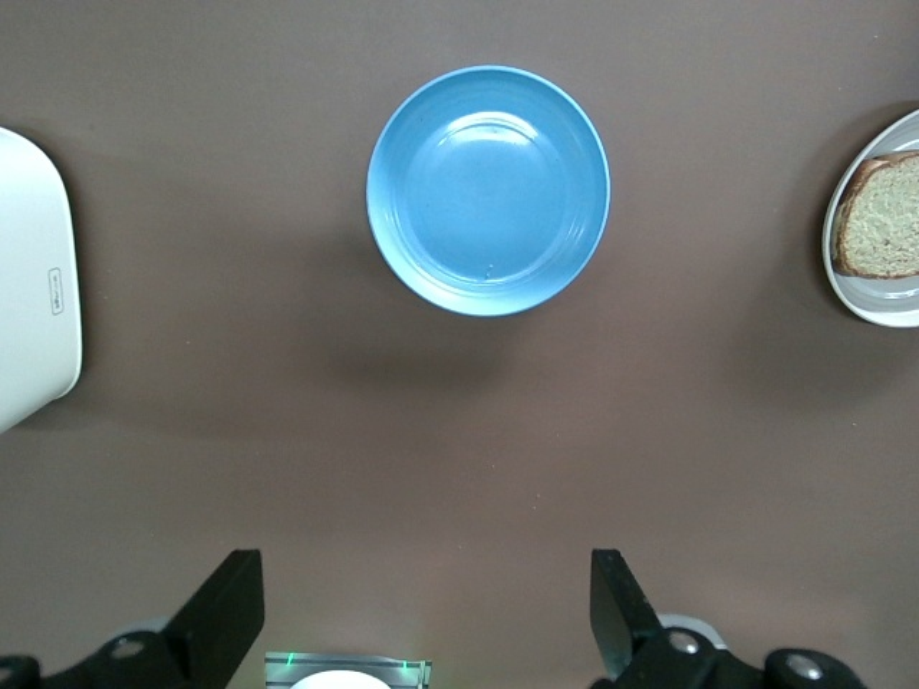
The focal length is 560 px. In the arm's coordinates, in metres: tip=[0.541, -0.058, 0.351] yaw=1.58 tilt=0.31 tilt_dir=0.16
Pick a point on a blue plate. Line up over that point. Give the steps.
Blue plate: pixel (490, 172)
Where the gripper would land: (432, 269)
Error right in the image ≈ 0.052 m
Error up in the image ≈ 0.080 m
Image right, in the arm's axes = (cos(yaw), sin(yaw)) = (cos(1.58), sin(1.58)) = (-0.009, 1.000)
Image up, in the arm's axes = (-sin(yaw), cos(yaw)) = (-1.000, -0.009)
Move = error right · image right + error up · image up = 0.052 · (-0.009, 1.000) + 0.080 · (-1.000, -0.009) = (-0.080, 0.051) m
Target = tip + move = (0.541, -0.058) + (-0.080, 0.051) = (0.461, -0.007) m
Length of the move = √((-0.080)² + 0.051²) = 0.095 m
Lined up already (within 0.02 m)? 0.095 ≥ 0.02, so no
